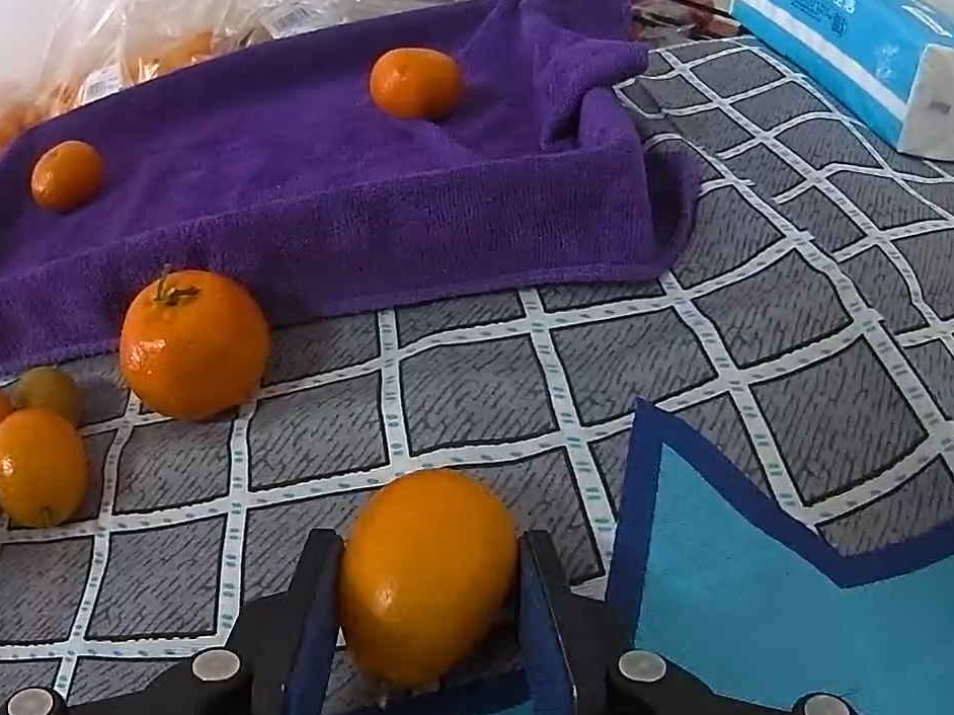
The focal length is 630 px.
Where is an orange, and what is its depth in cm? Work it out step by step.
Location: (430, 552)
Endpoints: (345, 546), (499, 607)
Size in the image = sqrt((499 - 345)^2 + (607 - 546)^2) = 166 px
Actual size ≈ 2.9 cm
Depth = focal length * actual size / size in the image = 630 * 2.9 / 166 = 11.0 cm
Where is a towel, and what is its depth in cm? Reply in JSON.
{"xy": [262, 168], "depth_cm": 25.7}
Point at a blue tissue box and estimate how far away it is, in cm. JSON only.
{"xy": [921, 81], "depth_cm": 16.3}
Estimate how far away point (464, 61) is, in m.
0.295
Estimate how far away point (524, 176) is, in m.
0.159
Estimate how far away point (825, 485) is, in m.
0.117
